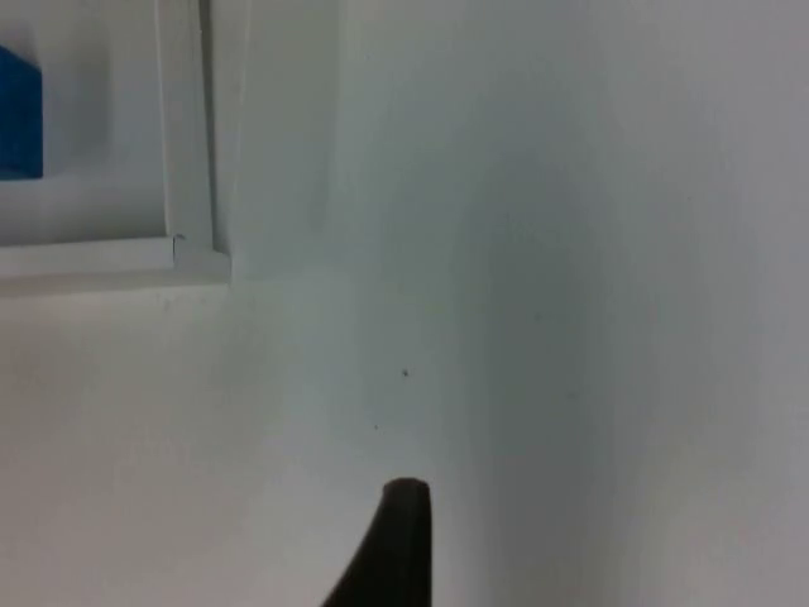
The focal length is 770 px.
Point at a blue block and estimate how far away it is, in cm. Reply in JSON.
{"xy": [20, 79], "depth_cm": 34.9}
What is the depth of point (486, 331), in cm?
34.8
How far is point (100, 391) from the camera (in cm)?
35.4
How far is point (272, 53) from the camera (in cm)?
37.4
